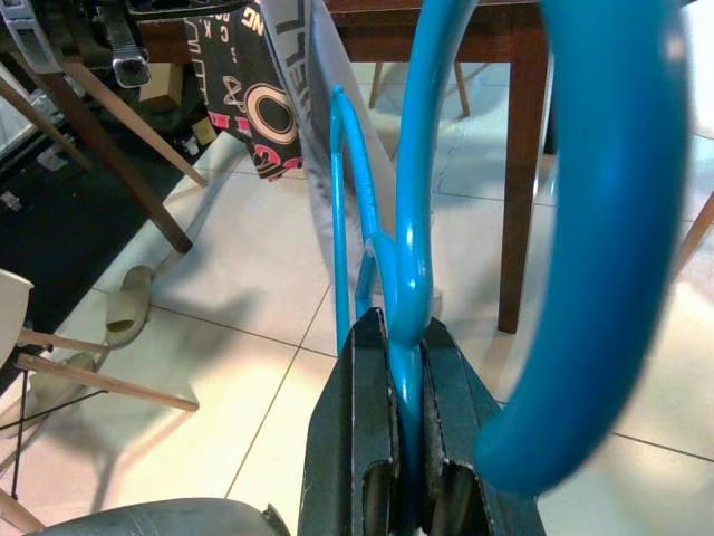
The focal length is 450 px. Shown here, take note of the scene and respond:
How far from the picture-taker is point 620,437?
0.766 m

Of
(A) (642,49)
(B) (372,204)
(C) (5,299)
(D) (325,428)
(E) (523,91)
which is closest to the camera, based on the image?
(A) (642,49)

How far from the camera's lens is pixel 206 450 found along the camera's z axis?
916 millimetres

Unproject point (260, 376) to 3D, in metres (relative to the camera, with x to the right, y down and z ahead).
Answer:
(-0.218, 0.267, 1.012)

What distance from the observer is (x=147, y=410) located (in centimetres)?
100.2

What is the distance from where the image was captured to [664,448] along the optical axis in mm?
742

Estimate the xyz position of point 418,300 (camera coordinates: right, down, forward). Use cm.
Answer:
(1.0, 0.7, 7.4)

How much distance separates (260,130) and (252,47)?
121mm

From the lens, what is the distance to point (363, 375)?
74 millimetres

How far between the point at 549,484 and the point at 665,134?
0.132 ft

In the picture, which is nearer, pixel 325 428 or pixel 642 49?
pixel 642 49

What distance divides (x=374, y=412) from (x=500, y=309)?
825mm

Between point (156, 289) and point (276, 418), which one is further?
point (156, 289)

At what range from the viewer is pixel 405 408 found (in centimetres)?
7.2

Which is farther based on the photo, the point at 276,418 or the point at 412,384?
the point at 276,418

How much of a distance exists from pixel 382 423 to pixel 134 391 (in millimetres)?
964

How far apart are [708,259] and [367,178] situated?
3.465 feet

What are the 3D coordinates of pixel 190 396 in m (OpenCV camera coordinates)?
(-0.377, 0.313, 1.009)

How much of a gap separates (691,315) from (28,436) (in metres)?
1.434

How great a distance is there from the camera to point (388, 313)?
0.256ft

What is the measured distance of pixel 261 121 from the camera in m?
0.667

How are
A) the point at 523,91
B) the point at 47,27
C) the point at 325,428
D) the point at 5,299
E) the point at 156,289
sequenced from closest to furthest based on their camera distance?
the point at 325,428 → the point at 47,27 → the point at 523,91 → the point at 5,299 → the point at 156,289

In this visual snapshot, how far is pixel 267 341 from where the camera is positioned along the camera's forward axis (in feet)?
3.541
